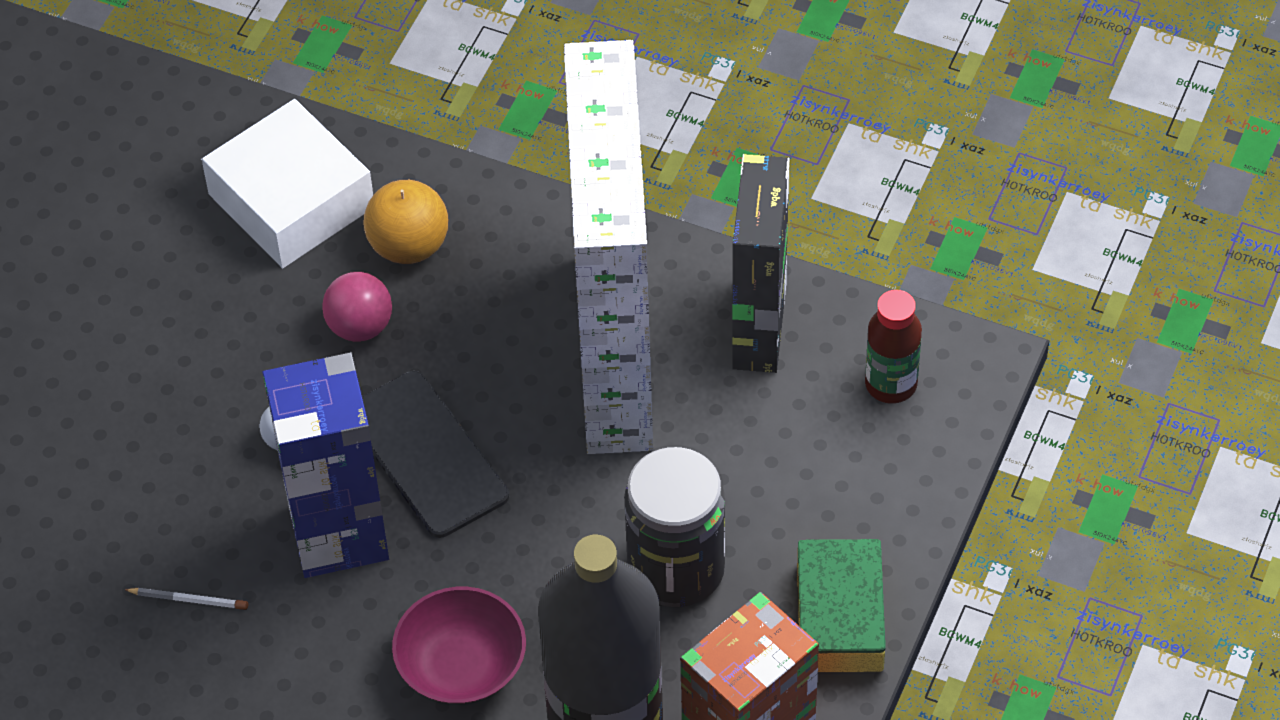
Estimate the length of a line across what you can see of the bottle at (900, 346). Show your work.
Real size ≈ 4.3 cm
Edge pixels: (867, 345), (920, 348)
Size in pixels = √((920 - 867)² + (348 - 345)²) = 53 px
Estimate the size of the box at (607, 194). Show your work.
Real size ≈ 34.6 cm
Edge pixels: (599, 42), (621, 451)
Size in pixels = √((621 - 599)² + (451 - 42)²) = 410 px
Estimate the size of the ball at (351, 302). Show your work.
Real size ≈ 5.8 cm
Edge pixels: (329, 286), (384, 327)
Size in pixels = √((384 - 329)² + (327 - 286)²) = 69 px
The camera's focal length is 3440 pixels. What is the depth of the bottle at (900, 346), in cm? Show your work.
Distance from the camera = focal length · real size / size in pixels = 3440 · 4.3 / 53 = 279.1 cm
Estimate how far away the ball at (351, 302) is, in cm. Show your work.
Distance from the camera = focal length · real size / size in pixels = 3440 · 5.8 / 69 = 289.2 cm
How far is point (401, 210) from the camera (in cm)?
291.2
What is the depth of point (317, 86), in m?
4.00
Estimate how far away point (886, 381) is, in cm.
284.3
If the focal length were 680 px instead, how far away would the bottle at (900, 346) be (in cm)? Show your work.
Distance from the camera = focal length · real size / size in pixels = 680 · 4.3 / 53 = 55.2 cm
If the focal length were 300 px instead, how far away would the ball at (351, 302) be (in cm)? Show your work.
Distance from the camera = focal length · real size / size in pixels = 300 · 5.8 / 69 = 25.2 cm
